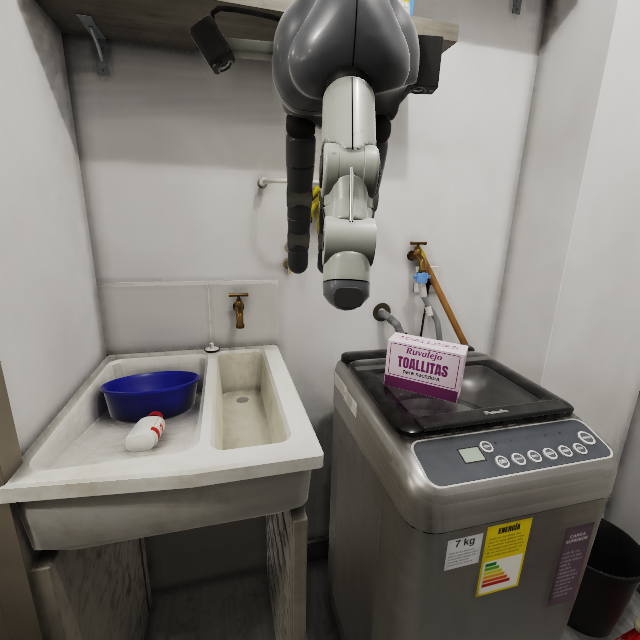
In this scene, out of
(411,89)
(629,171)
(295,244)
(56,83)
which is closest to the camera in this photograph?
(411,89)

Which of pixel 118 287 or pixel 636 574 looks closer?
pixel 118 287

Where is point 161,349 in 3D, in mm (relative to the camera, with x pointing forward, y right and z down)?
(1001, -442, 82)

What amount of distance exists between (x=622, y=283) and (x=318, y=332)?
3.041ft

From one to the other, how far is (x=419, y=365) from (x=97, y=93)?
3.121ft

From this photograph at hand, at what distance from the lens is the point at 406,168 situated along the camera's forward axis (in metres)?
1.051

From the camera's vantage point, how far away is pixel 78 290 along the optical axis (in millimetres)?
808

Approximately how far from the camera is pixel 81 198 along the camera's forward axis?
2.789ft

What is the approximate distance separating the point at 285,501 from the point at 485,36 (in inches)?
50.74

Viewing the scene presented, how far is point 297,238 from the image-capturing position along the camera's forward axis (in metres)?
0.347

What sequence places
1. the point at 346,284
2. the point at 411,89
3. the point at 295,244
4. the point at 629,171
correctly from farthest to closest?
the point at 629,171 → the point at 295,244 → the point at 411,89 → the point at 346,284

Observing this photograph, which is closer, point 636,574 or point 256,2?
point 256,2

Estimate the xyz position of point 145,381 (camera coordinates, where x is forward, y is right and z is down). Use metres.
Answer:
(0.934, -0.454, 0.160)

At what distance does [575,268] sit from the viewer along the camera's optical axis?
101.9 cm

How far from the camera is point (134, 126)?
0.856 metres

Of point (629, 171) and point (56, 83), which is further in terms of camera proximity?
point (629, 171)

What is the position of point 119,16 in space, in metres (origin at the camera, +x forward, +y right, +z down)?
(0.710, -0.397, -0.600)

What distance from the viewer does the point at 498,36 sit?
3.341ft

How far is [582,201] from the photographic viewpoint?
966 millimetres

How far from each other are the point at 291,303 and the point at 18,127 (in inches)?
26.98

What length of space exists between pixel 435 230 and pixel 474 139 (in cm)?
28.5

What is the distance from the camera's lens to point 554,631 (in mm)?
785

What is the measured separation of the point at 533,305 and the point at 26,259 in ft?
4.154
